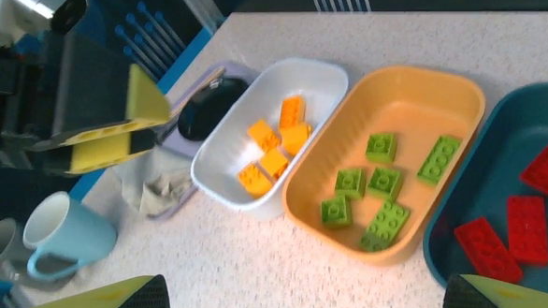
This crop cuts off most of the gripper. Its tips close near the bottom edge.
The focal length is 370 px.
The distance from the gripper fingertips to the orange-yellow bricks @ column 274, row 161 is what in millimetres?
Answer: ~416 mm.
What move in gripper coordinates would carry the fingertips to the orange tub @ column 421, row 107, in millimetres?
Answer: Right: 158 mm, then down: 84 mm, then forward: 401 mm.
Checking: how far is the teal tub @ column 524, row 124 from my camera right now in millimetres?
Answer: ~409 mm.
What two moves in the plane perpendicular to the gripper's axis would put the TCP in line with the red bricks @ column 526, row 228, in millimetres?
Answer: Right: 213 mm, then down: 142 mm.
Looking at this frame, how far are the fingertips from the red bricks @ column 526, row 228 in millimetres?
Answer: ~333 mm.
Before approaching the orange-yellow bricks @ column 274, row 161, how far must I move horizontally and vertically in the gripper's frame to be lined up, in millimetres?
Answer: Left: 39 mm, then down: 157 mm.
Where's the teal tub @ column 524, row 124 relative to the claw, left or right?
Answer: Right.
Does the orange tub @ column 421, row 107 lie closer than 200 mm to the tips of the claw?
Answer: Nope.
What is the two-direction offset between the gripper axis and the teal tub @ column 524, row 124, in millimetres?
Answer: Right: 249 mm, then down: 75 mm.
